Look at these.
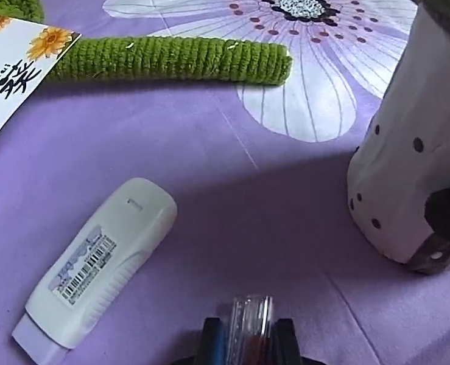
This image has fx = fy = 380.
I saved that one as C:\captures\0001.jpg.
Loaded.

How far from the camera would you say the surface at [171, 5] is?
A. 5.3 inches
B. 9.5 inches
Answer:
B
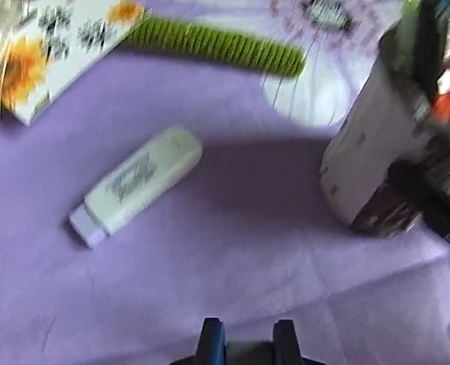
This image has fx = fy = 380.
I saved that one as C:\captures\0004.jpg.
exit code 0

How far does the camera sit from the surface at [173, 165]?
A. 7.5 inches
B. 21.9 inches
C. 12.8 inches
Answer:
A
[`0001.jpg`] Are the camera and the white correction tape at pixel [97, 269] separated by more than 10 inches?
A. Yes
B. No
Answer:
B
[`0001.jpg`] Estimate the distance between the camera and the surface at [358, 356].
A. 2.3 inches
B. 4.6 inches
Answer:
B
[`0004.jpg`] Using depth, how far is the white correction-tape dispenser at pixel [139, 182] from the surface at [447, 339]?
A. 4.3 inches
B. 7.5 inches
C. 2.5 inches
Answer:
B
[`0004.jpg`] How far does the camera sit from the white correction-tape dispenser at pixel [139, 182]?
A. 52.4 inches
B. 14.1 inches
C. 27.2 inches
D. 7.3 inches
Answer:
D
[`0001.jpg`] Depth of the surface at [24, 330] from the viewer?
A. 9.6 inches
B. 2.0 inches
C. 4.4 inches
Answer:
C
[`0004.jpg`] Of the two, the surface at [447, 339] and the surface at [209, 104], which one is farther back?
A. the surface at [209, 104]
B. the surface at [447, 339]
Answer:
A
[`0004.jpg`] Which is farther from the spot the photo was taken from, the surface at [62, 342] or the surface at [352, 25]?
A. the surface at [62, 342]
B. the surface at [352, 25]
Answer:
B
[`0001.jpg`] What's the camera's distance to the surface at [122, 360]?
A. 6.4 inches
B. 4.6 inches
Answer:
B
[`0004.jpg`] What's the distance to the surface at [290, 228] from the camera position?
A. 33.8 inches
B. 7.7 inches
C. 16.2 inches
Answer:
B
